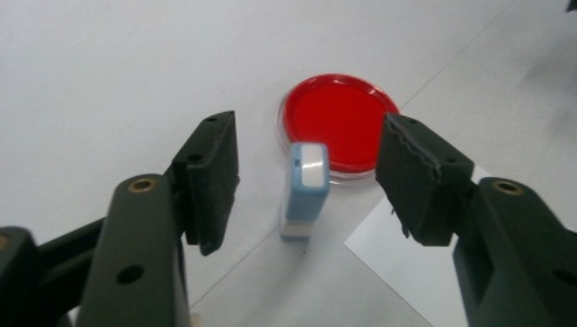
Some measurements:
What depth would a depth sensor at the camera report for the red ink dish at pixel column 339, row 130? 0.181 m
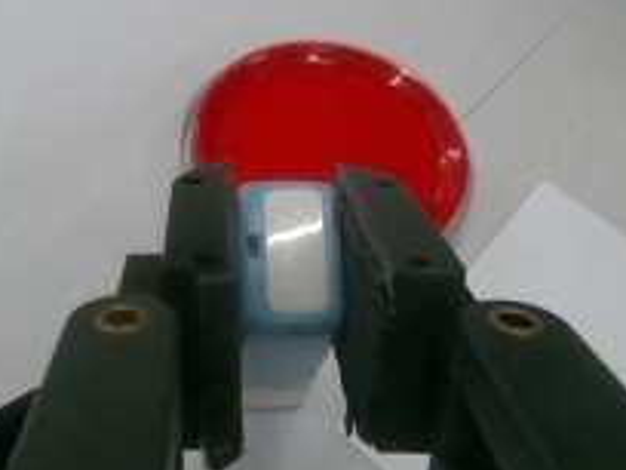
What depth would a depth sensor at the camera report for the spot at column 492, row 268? 0.190 m
